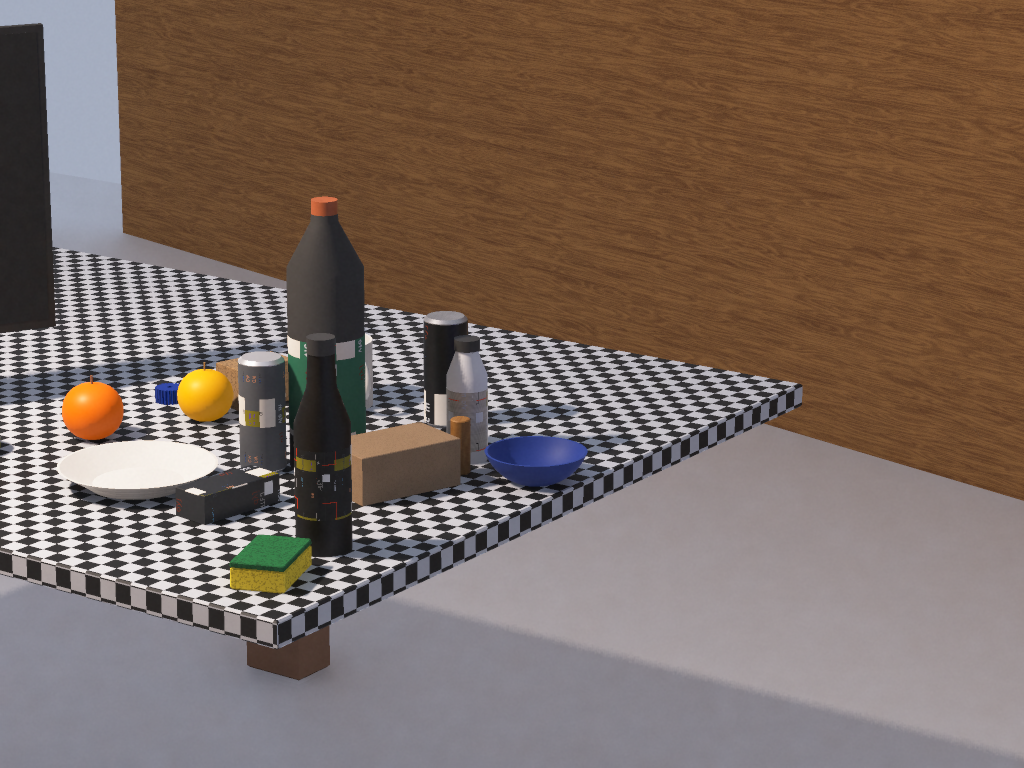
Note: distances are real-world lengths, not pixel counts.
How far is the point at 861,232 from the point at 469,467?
3.221 metres

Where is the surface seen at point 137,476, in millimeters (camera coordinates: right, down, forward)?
(-424, 105, 3315)

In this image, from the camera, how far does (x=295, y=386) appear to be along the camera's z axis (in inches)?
130.84

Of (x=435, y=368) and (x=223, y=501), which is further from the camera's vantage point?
(x=435, y=368)

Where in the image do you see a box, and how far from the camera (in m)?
[227,494], 3.179 m

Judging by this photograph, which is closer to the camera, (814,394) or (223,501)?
(223,501)

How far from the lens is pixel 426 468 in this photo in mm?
3266

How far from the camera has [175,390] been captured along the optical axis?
3602mm

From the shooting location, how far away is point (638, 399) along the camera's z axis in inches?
143.02

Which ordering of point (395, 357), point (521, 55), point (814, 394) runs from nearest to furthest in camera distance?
1. point (395, 357)
2. point (814, 394)
3. point (521, 55)

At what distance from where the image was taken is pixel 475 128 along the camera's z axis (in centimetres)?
733.6

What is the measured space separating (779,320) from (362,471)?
139.43 inches

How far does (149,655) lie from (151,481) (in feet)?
6.876

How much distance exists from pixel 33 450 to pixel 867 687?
2188 millimetres

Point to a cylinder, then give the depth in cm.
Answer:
(464,434), 332.2 cm

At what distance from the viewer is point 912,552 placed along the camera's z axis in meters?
5.897

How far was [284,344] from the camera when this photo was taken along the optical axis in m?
3.878

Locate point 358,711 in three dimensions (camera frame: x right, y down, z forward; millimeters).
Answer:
(-267, 569, 5088)

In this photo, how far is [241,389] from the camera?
3.313m
